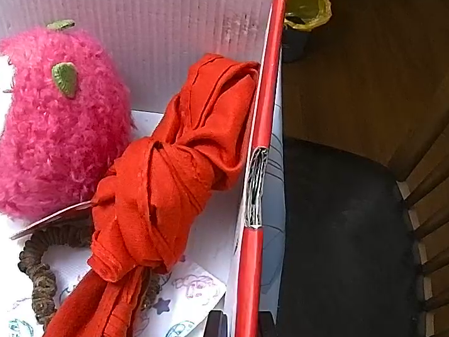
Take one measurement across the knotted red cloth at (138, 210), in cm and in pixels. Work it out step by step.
Physical span ≈ 4.6 cm
Edges: (97, 185), (187, 240)
Span in the image = √((187 − 97)² + (240 − 185)²) = 105 px
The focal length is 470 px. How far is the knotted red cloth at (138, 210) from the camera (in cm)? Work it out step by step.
Distance = focal length × physical span / span in the image = 470 × 4.6 / 105 = 20.6 cm
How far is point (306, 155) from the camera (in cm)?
64.7
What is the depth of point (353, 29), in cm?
129.0
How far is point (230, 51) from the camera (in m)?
0.220
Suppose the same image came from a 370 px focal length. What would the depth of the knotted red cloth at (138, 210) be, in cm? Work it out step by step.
Distance = focal length × physical span / span in the image = 370 × 4.6 / 105 = 16.2 cm
